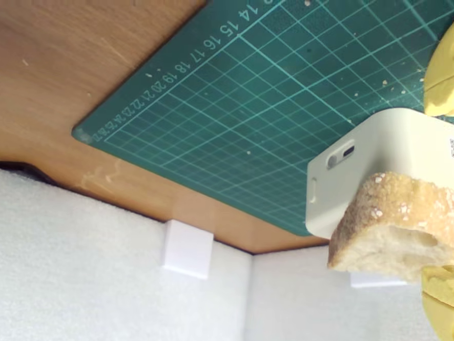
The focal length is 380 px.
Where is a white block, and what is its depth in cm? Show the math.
Position in the image: (188, 240)
Endpoints: (183, 273), (190, 225)
Size in the image = sqrt((190 - 183)^2 + (273 - 225)^2) = 49 px
True size: about 6.8 cm
Depth = focal length * true size / size in the image = 380 * 6.8 / 49 = 52.7 cm
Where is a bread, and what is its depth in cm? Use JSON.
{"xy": [372, 237], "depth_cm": 24.4}
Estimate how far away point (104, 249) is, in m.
0.478
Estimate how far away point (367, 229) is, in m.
0.230
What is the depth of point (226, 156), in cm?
34.9
